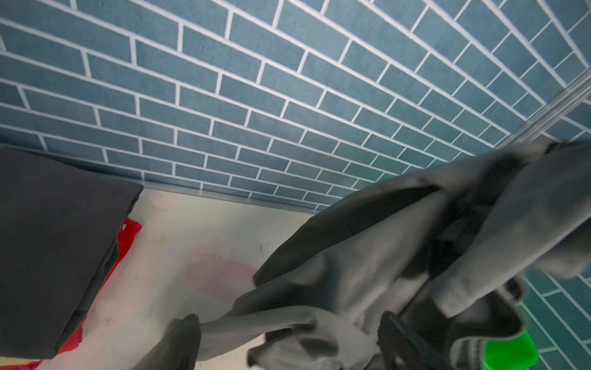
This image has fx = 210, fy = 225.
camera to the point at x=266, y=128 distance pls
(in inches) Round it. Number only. 17
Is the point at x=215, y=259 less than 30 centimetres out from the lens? no
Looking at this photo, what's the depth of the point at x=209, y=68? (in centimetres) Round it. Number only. 33
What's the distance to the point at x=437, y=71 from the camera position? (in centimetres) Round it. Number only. 42
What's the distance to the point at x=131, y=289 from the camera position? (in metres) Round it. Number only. 0.32
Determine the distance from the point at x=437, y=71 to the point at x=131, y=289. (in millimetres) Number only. 671
